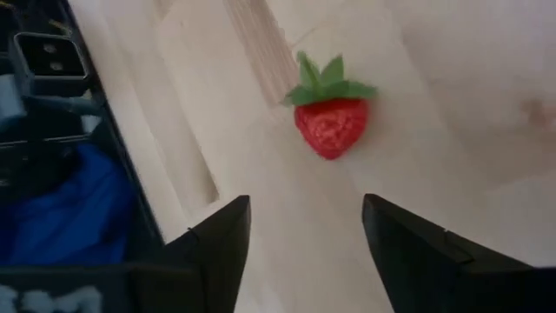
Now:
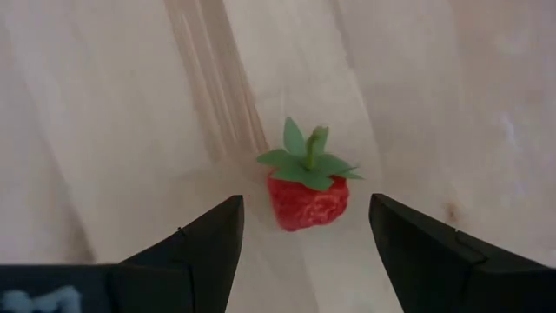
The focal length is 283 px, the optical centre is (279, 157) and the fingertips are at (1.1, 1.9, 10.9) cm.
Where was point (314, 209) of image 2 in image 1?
[318, 130]
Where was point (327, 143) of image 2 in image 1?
[344, 70]
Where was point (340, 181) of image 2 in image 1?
[344, 102]
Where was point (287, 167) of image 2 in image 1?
[303, 99]
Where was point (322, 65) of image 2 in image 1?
out of view
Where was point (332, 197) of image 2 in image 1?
[335, 118]
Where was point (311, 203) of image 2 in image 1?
[314, 124]
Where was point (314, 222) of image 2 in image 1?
[326, 143]
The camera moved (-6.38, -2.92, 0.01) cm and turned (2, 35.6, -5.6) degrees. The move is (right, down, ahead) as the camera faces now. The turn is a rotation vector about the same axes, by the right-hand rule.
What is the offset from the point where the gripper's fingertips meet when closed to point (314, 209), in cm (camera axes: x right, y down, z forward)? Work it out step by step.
Same point in image 1: (318, 130)
Lens distortion: small
Without the rotation = (318, 130) rotated by (-2, -35.6, 5.6) degrees = (133, 133)
Shift in x = 133 - 314 = -181 px
Pixels from centre = 133 - 279 = -146 px
Depth = (focal length · move right - pixels from centre · move ahead) / shift = (283 · (-6.38) - (-146) · 0.01) / (-181) = (-1805.54 - (-1.46)) / (-181) = -1804.08 / (-181) = 10.0 cm
Right of the camera = (x - centre x) · depth / focal length = (314 - 279) · 10.0 / 283 = 1.2 cm
Down from the camera = (y - centre y) · depth / focal length = (209 - 157) · 10.0 / 283 = 1.8 cm
Offset = (right, down, depth) - fingertips = (1.2, 1.8, 10.0) - (1.1, 1.9, 10.9) = (0.1, -0.1, -0.9) cm
Between the fingers? yes
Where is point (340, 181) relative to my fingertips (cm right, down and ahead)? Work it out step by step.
Same point in image 1: (344, 102)
Lens distortion: small
Without the rotation = (344, 102) rotated by (-2, -35.6, 5.6) degrees = (166, 108)
Shift in x = 166 - 340 = -174 px
Pixels from centre = 166 - 279 = -113 px
Depth = (focal length · move right - pixels from centre · move ahead) / shift = (283 · (-6.38) - (-113) · 0.01) / (-174) = (-1805.54 - (-1.13)) / (-174) = -1804.41 / (-174) = 10.4 cm
Right of the camera = (x - centre x) · depth / focal length = (340 - 279) · 10.4 / 283 = 2.2 cm
Down from the camera = (y - centre y) · depth / focal length = (181 - 157) · 10.4 / 283 = 0.9 cm
Offset = (right, down, depth) - fingertips = (2.2, 0.9, 10.4) - (1.1, 1.9, 10.9) = (1.1, -1.0, -0.5) cm
Between the fingers? maybe
